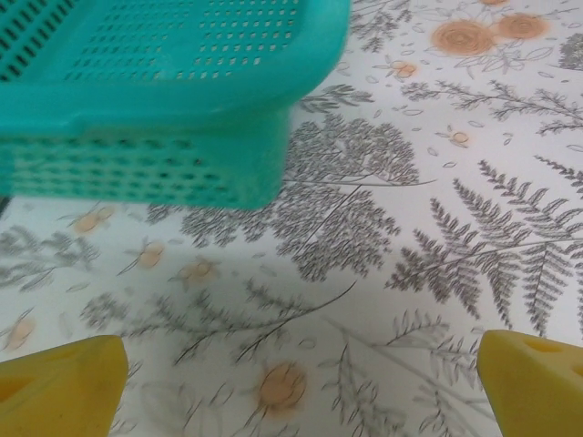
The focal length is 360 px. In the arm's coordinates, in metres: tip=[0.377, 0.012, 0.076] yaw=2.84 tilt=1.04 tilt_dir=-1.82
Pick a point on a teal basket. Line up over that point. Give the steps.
Teal basket: at (164, 91)
Spot straight below the gripper: (314, 384)
Error right in the image ≈ -0.027 m
Error up in the image ≈ 0.047 m
Image right, in the arm's axes = (cos(yaw), sin(yaw)) = (cos(2.84), sin(2.84)) = (-0.955, 0.297)
Image up, in the arm's axes = (-sin(yaw), cos(yaw)) = (-0.297, -0.955)
Move = error right · image right + error up · image up = -0.027 · (-0.955, 0.297) + 0.047 · (-0.297, -0.955) = (0.012, -0.053) m
New position = tip + move = (0.377, 0.012) + (0.012, -0.053) = (0.389, -0.041) m
Distance to move = √(0.012² + (-0.053)²) = 0.054 m
Lined up already (within 0.02 m)? 0.054 ≥ 0.02, so no
